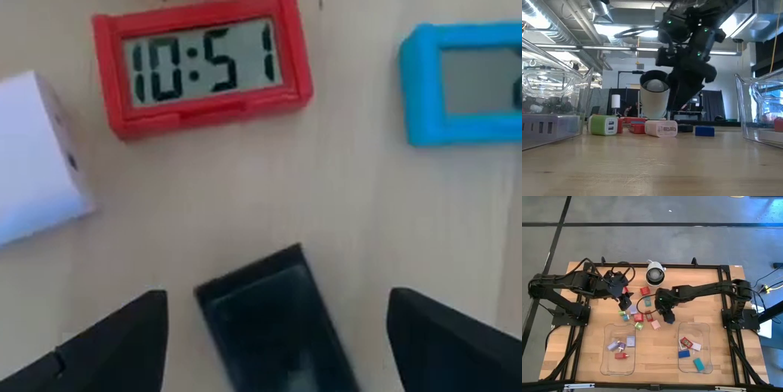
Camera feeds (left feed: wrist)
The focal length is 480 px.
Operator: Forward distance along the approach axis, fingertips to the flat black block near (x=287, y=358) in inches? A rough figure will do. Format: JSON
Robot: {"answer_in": 1}
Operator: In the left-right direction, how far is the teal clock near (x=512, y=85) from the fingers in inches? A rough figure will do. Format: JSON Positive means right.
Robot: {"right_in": 3}
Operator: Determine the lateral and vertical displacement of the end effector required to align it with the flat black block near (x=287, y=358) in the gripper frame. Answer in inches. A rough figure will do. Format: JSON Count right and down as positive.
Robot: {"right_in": 0, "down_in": 1}
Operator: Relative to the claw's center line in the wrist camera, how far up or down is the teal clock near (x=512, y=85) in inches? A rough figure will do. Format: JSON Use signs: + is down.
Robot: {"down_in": -2}
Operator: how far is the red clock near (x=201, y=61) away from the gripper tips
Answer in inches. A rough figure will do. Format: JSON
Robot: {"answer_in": 3}
